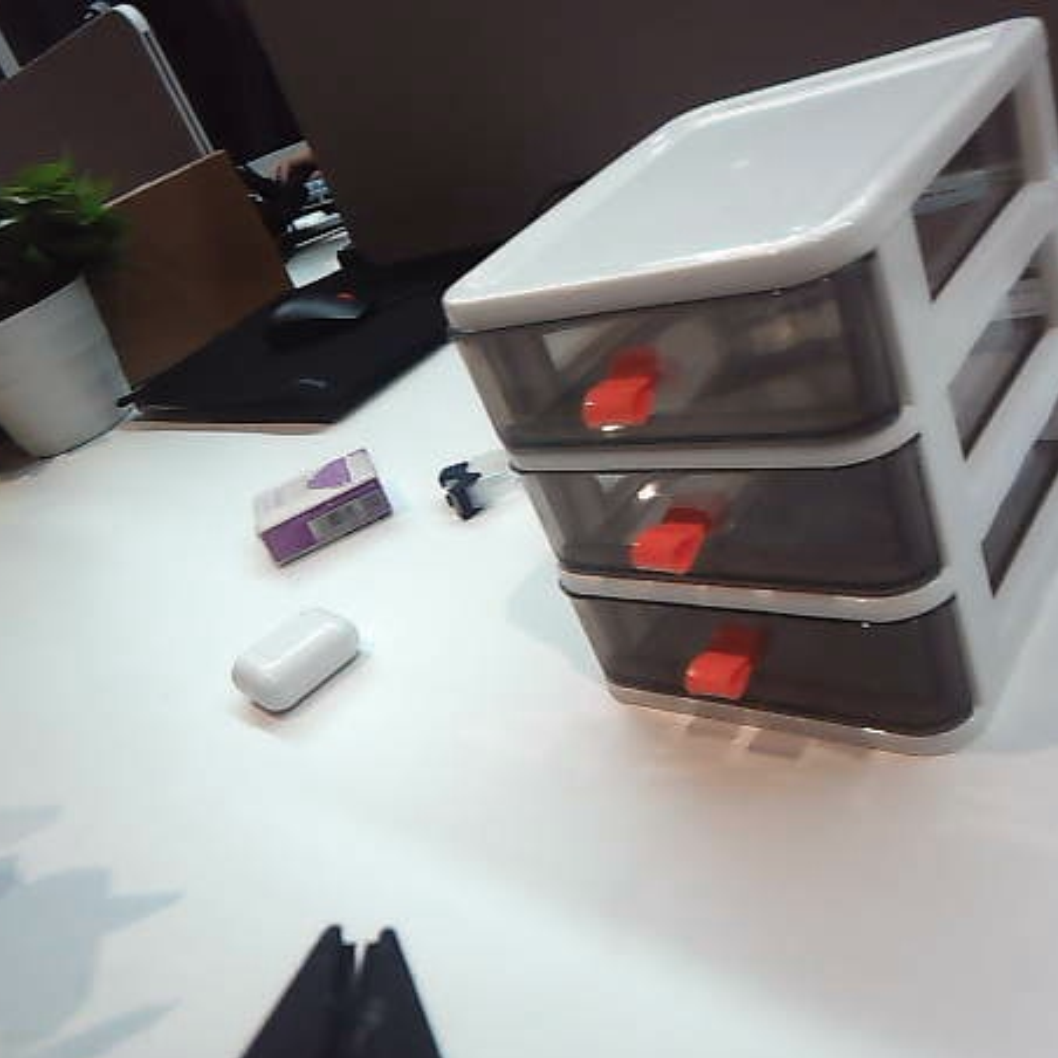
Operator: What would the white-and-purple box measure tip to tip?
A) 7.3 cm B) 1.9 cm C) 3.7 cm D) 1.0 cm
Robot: A
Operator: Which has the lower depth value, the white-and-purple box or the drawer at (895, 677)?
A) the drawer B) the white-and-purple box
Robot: A
